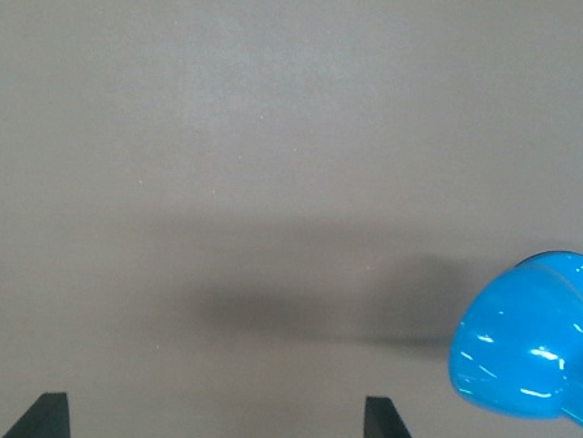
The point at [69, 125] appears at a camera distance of 21 inches.
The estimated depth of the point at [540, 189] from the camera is 22 inches.
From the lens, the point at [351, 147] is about 21 inches away.
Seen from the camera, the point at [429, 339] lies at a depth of 23 inches.
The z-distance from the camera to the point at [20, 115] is 20 inches.
